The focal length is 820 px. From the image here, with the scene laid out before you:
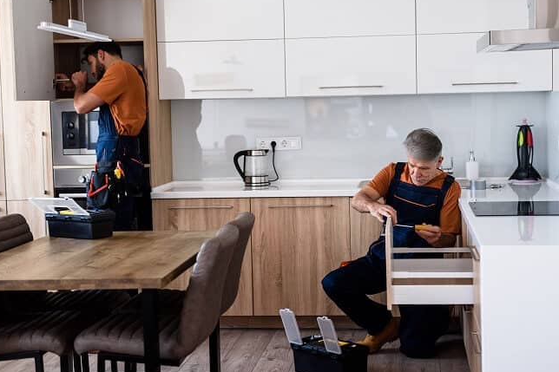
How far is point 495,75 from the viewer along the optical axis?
4.61m

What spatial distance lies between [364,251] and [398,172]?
629 mm

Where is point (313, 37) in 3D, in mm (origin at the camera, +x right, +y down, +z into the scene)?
(198, -857, 4716)

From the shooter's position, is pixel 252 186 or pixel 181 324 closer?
pixel 181 324

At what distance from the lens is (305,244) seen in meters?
4.63

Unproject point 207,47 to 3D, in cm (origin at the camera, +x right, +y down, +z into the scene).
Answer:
(-42, -81, 479)

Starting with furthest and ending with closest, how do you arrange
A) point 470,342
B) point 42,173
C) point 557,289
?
1. point 42,173
2. point 470,342
3. point 557,289

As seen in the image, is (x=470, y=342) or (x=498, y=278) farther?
(x=470, y=342)

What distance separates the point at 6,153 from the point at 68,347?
6.47ft

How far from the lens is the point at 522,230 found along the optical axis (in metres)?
3.10

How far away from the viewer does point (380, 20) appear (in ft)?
15.3

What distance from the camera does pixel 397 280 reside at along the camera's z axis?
335 cm

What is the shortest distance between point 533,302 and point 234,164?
260 cm

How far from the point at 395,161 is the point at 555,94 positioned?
1030 mm

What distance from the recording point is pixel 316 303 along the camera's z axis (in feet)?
15.3

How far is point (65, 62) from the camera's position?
5.04m

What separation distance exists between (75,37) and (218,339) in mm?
2252

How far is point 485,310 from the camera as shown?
284cm

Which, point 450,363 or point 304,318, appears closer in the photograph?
point 450,363

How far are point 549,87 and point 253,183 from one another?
70.3 inches

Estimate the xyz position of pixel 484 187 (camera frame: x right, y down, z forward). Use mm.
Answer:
(1137, 10, 4534)

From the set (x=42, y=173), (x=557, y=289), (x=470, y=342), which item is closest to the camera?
(x=557, y=289)

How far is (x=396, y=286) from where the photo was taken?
10.3 ft
